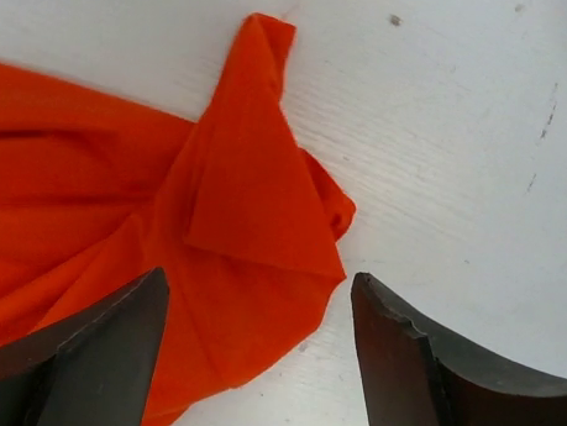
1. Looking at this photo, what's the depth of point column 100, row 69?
The z-distance from the camera to point column 100, row 69 is 26 cm.
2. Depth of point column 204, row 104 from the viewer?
The camera is separated from point column 204, row 104 by 27 cm.
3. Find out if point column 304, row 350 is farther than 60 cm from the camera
no
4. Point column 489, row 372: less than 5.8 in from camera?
yes
